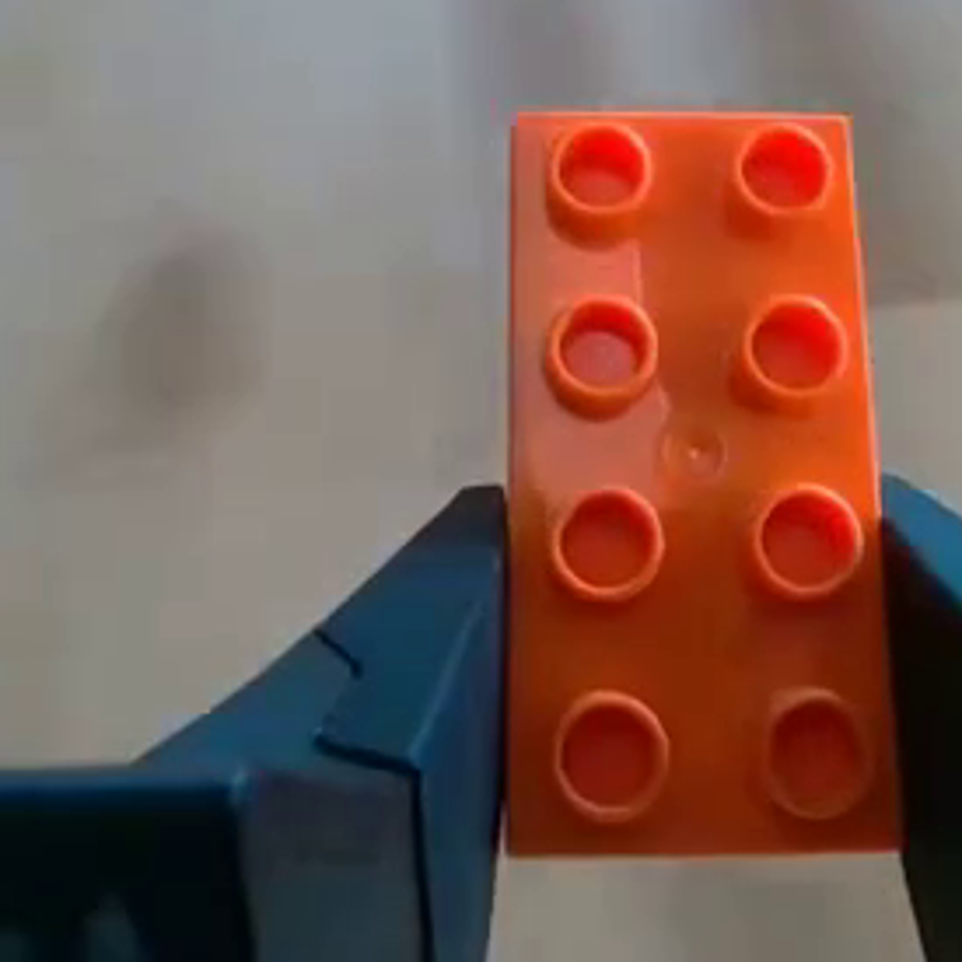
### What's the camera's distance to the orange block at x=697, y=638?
The distance between the lens and the orange block at x=697, y=638 is 3.5in.

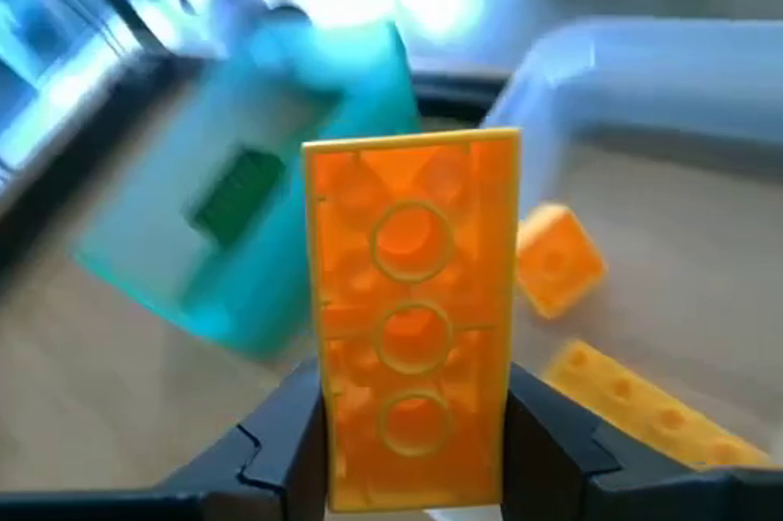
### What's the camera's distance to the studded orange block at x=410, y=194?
The distance between the lens and the studded orange block at x=410, y=194 is 3.0in.

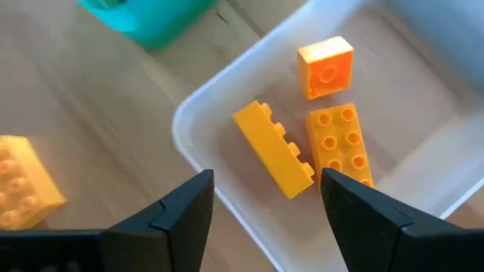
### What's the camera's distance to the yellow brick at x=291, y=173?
The distance between the lens and the yellow brick at x=291, y=173 is 6.2in.

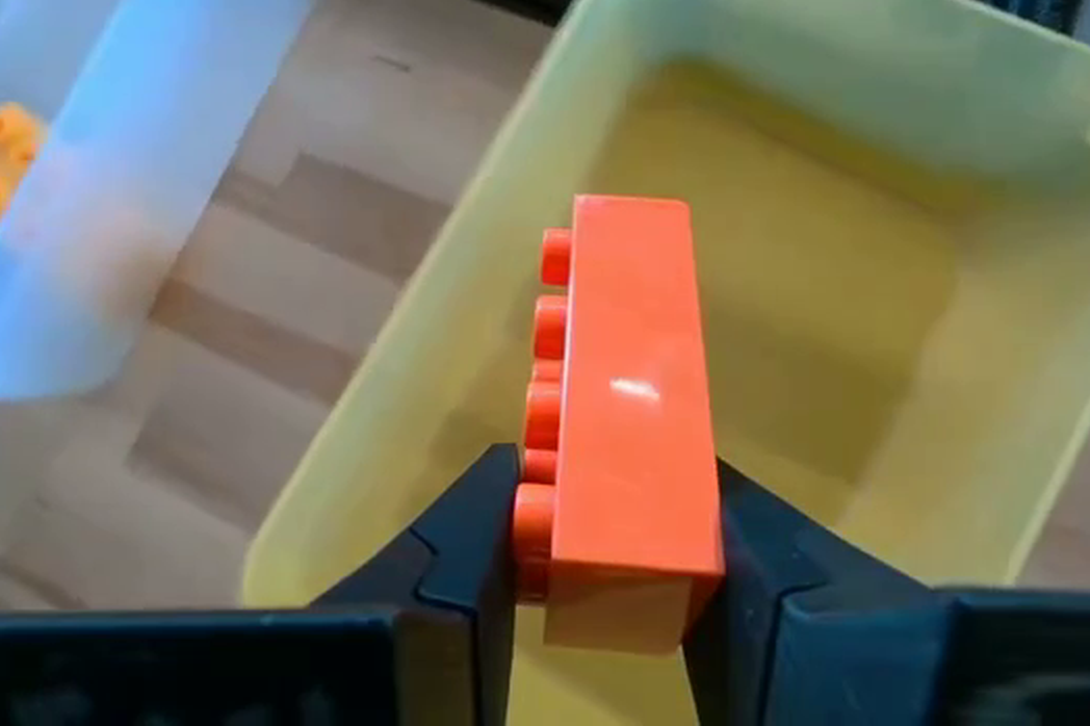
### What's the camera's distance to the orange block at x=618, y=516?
The distance between the lens and the orange block at x=618, y=516 is 3.1in.

